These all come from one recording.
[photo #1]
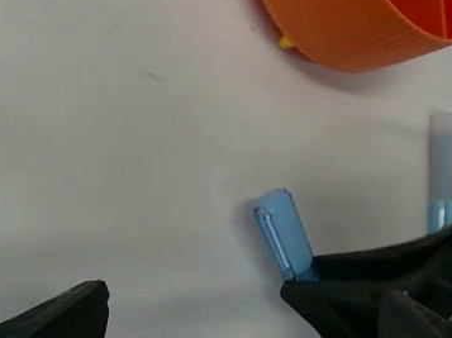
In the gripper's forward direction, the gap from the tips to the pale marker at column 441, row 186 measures 21.0cm.
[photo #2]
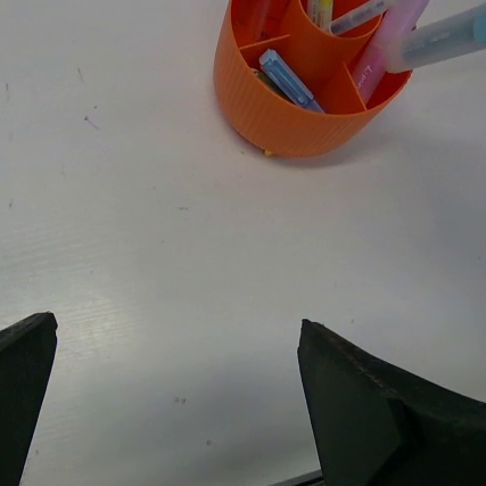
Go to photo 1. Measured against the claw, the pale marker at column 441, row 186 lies right.
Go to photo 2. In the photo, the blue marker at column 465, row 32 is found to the right of the gripper.
